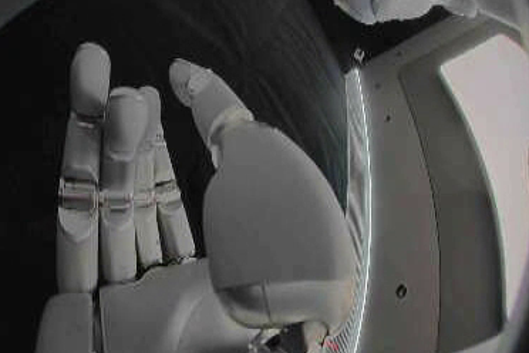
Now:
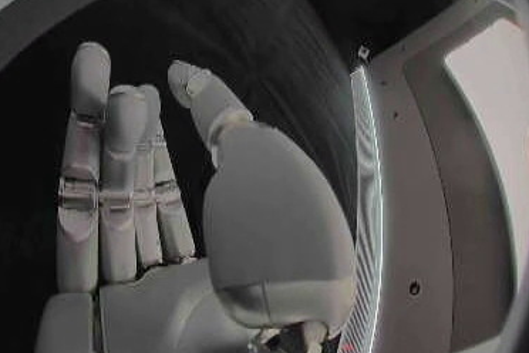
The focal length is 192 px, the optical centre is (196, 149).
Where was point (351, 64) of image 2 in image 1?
[346, 65]
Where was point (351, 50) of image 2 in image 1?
[347, 51]
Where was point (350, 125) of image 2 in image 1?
[343, 126]
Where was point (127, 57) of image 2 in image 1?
[118, 42]
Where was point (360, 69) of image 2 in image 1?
[355, 70]
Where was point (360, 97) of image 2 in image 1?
[354, 98]
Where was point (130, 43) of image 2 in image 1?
[121, 27]
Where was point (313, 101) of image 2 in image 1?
[306, 99]
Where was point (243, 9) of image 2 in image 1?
[240, 1]
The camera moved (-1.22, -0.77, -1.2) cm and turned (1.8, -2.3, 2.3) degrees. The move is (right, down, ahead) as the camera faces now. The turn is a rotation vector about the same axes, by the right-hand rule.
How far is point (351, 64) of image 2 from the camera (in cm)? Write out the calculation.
In image 1: (346, 65)
Lens distortion: too large to triangulate
Depth ≈ 217.0 cm
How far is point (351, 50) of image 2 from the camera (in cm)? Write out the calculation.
In image 1: (347, 51)
Lens distortion: too large to triangulate
Depth ≈ 204.3 cm
